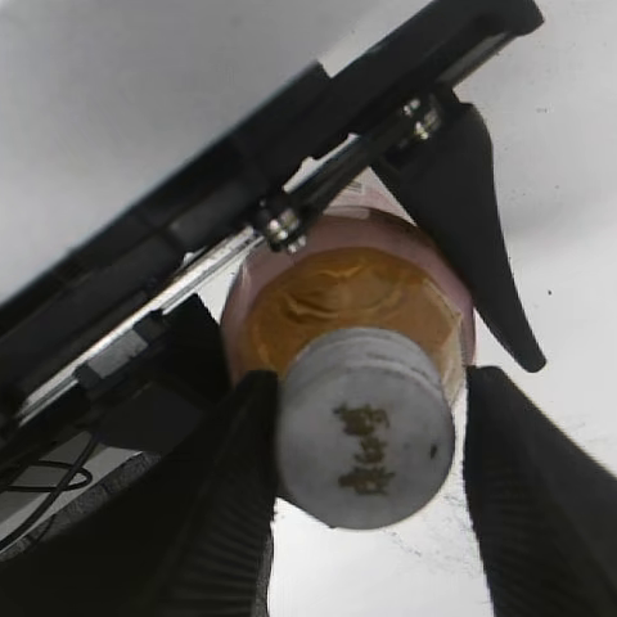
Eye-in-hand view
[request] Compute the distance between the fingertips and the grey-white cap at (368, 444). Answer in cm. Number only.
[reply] 2.3
